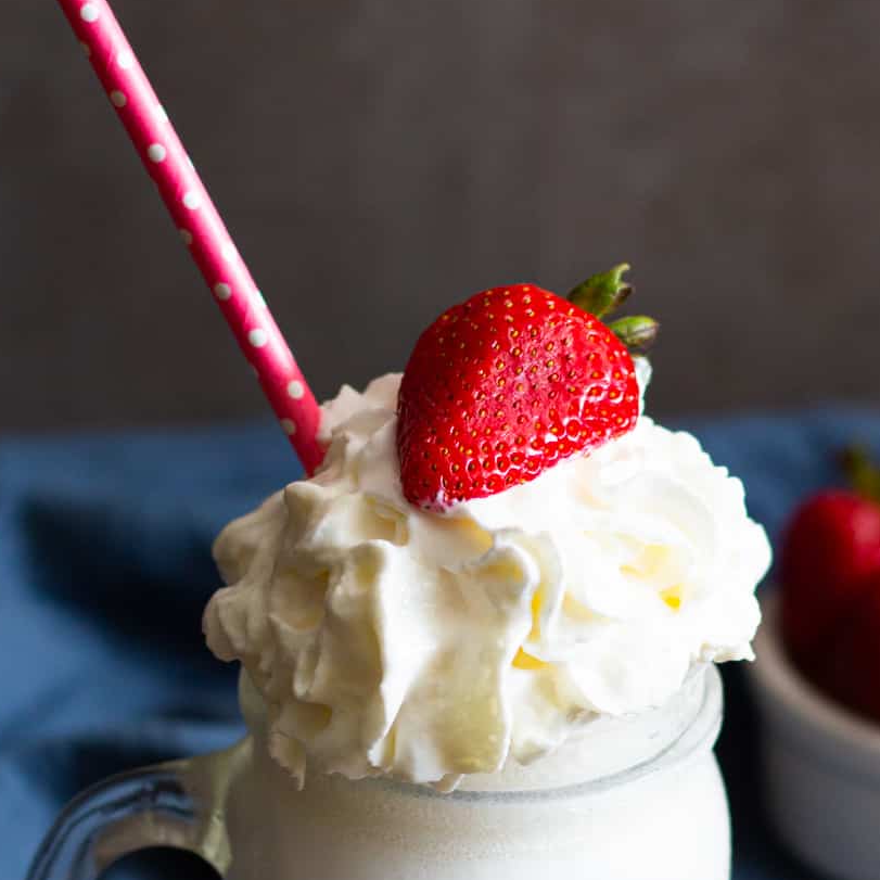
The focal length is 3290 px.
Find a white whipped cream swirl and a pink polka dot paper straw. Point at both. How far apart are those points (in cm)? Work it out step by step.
White whipped cream swirl: at (481, 598), depth: about 47.8 cm
Pink polka dot paper straw: at (175, 176), depth: about 49.3 cm
Gap in the image plane: about 7.8 cm
Depth gap = 49.3 - 47.8 = 1.5 cm
Straight-line distance = sqrt(gap in the image plane^2 + depth gap^2) = sqrt(7.8^2 + 1.5^2) = 7.9 cm
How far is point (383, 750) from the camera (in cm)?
48.1
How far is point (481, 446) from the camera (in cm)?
47.7
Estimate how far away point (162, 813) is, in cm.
52.7
